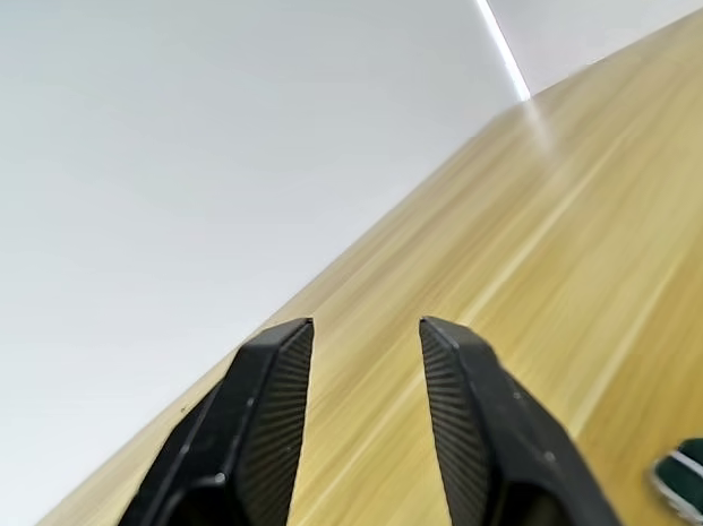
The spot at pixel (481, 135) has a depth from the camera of 30.4 in.
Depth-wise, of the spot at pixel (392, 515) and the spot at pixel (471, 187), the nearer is the spot at pixel (392, 515).
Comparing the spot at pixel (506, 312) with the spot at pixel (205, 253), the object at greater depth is the spot at pixel (205, 253).
